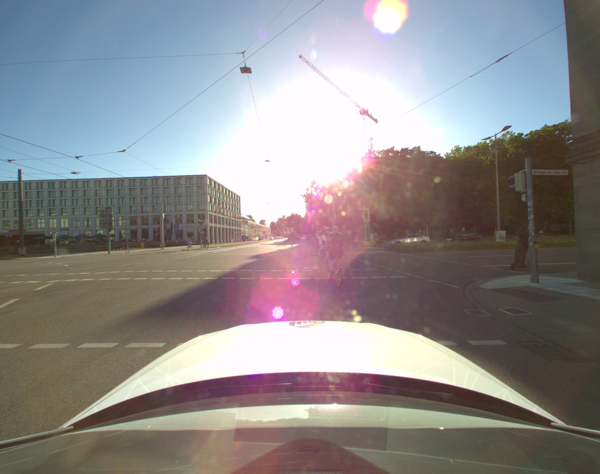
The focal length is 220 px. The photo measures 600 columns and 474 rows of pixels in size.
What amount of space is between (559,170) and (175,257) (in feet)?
72.5

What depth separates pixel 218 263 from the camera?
521 inches

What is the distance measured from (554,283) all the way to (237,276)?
9456 millimetres

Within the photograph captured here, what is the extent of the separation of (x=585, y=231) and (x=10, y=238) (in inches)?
5234

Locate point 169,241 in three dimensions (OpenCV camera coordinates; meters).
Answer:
(-39.52, 1.80, 65.95)

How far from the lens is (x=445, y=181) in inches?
1302

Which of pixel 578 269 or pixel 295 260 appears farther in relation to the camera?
pixel 295 260

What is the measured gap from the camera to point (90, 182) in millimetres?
74267

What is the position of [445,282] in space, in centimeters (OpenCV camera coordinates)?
(439, 143, 695)

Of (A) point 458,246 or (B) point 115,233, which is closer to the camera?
(A) point 458,246

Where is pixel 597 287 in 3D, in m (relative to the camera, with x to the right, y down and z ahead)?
(6.92, 1.21, 5.30)

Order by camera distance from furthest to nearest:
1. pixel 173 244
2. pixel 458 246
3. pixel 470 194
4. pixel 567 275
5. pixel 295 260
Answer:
1. pixel 173 244
2. pixel 470 194
3. pixel 458 246
4. pixel 295 260
5. pixel 567 275

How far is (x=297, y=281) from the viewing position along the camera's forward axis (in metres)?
7.54

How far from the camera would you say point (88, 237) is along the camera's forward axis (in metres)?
71.9

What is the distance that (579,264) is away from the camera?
6119 millimetres

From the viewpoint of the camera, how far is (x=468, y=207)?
34.1 metres

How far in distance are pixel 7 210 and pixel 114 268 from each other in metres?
109

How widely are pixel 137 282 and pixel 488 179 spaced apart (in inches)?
1674

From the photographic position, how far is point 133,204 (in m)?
74.2

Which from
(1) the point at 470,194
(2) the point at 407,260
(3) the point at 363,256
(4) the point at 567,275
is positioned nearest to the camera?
(4) the point at 567,275

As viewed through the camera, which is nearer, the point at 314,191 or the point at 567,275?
the point at 567,275

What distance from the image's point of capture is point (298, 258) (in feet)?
47.9

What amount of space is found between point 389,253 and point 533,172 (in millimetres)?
9795
